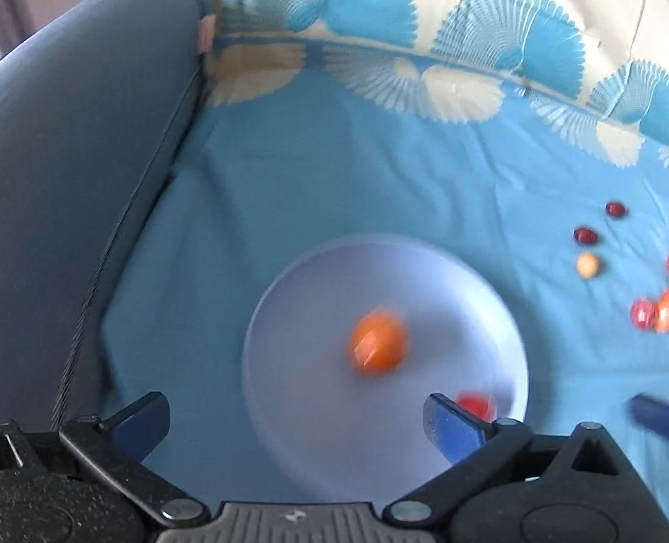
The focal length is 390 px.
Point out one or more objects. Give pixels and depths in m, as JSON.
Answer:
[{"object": "orange fruit", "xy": [378, 343], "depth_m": 0.244}, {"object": "pale plate", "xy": [509, 320], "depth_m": 0.271}]

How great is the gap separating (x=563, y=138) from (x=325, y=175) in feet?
1.224

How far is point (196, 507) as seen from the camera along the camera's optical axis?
0.185 ft

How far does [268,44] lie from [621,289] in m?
0.535

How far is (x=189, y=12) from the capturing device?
1.280ft

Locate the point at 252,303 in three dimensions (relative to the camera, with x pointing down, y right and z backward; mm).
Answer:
(23, -60, -281)

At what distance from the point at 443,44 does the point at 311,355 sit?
1.556ft

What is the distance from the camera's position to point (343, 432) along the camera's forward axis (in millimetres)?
228

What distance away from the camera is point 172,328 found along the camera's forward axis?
259 mm

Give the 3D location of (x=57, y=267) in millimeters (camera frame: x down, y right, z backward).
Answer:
(-6, -171, -197)

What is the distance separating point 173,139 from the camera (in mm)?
373

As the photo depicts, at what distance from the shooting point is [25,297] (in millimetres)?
168

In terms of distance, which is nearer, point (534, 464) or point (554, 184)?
point (534, 464)

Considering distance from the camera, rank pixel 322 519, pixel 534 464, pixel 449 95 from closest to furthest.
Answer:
pixel 322 519 → pixel 534 464 → pixel 449 95

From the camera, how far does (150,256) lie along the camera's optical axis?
0.290m

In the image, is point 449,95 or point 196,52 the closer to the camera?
point 196,52

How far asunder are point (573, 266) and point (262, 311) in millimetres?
309

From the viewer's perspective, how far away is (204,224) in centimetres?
32.1
